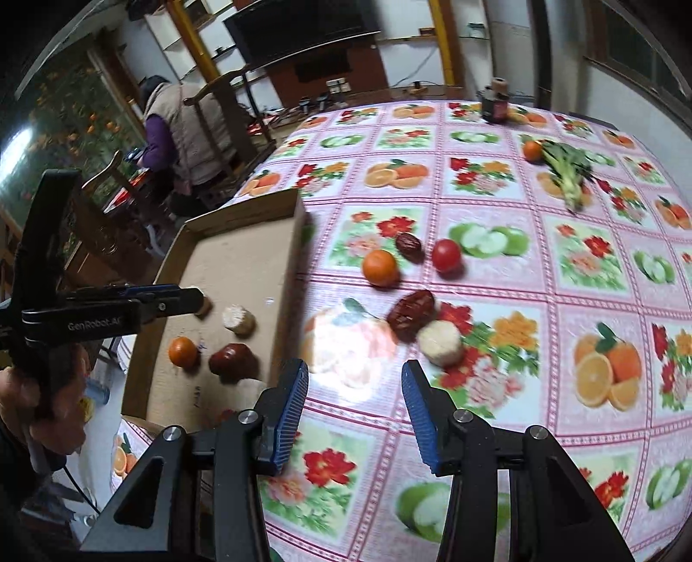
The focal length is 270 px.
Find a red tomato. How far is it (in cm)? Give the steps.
Position in the image: (445, 252)
Opposite edges: (446, 238), (446, 273)
Size in the image = 273 − 238 = 35 px
True size ≈ 3.1 cm
Depth = focal length × true size / size in the image = 270 × 3.1 / 35 = 23.9 cm
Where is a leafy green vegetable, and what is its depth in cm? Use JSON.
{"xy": [563, 166], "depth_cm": 24.0}
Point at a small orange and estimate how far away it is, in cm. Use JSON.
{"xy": [184, 354], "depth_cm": 23.6}
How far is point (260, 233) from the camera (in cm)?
34.1
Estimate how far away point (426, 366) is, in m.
0.200
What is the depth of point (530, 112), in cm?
36.7
